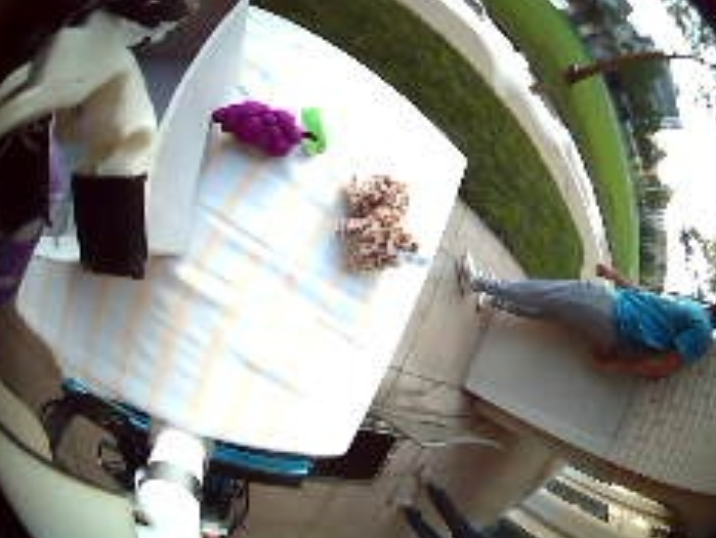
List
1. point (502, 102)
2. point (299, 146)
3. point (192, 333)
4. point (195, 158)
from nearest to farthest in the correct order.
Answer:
point (195, 158), point (192, 333), point (299, 146), point (502, 102)

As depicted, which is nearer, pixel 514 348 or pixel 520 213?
pixel 514 348

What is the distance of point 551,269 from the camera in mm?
2090

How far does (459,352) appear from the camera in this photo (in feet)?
5.069

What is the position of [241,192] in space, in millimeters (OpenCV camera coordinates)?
(-169, -111, 305)

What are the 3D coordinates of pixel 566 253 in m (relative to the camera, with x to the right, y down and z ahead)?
(2.663, -0.220, 2.279)

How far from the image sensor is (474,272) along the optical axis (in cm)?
144.0

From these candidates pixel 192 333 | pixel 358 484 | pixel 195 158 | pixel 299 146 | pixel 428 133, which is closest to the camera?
pixel 195 158

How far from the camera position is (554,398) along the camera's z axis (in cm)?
98.7

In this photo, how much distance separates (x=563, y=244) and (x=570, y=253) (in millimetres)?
275

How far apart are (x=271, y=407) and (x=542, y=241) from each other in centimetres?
267.5

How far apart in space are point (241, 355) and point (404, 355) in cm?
118.8

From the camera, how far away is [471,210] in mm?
1540

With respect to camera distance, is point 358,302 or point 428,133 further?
point 428,133

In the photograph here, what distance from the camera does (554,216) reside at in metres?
2.095

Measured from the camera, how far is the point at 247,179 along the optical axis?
0.308 meters

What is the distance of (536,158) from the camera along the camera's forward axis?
6.245 feet

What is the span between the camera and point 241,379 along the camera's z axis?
1.018ft

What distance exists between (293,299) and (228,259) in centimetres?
11.1

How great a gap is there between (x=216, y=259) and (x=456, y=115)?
5.978 feet

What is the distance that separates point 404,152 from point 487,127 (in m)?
1.764

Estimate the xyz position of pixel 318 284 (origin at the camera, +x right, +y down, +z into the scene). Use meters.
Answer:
(-0.063, 0.024, 0.359)

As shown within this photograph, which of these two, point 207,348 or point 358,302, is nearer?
point 207,348
